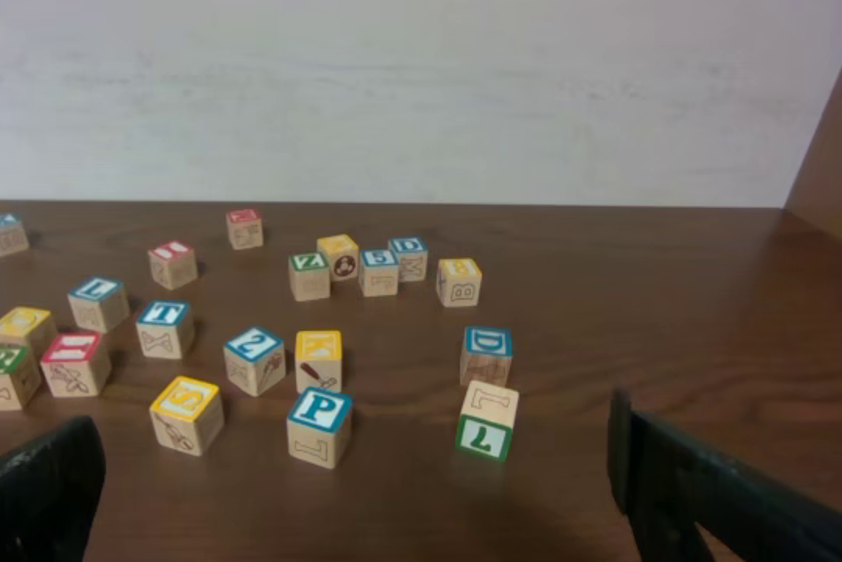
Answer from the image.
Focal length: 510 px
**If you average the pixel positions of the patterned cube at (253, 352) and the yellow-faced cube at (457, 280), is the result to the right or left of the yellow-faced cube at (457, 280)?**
Left.

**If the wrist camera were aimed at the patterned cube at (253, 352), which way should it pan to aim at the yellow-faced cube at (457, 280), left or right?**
Right.

